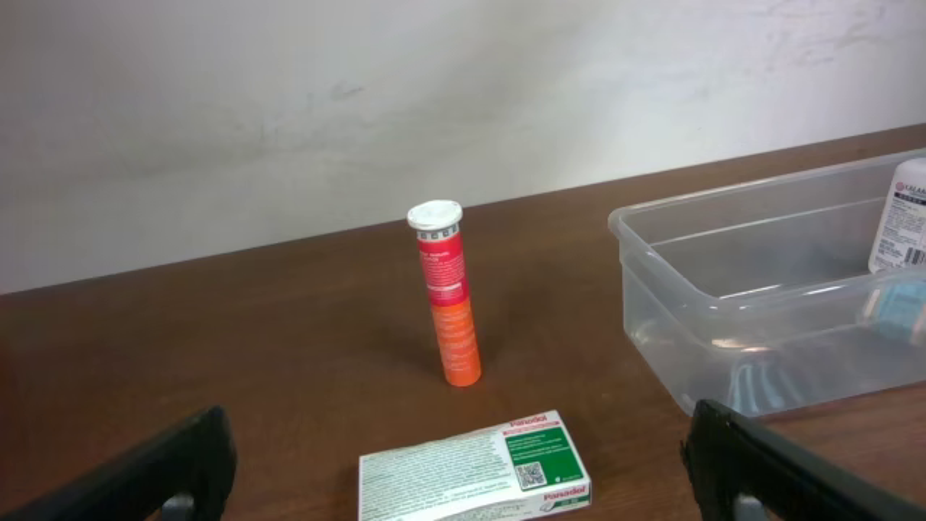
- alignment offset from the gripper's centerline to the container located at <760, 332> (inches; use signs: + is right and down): +6, +3
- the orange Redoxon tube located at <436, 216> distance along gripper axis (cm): 20
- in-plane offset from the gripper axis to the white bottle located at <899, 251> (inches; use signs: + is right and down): +13, +3
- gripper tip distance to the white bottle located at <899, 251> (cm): 42
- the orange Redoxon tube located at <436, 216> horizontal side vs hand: left
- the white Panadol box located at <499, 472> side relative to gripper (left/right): right
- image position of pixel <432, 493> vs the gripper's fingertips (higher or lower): lower
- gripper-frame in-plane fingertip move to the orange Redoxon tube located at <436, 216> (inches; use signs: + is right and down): -1, +1
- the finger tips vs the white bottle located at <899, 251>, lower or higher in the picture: lower
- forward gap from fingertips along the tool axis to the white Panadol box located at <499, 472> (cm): 10
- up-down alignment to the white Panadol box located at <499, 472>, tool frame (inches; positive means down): +5
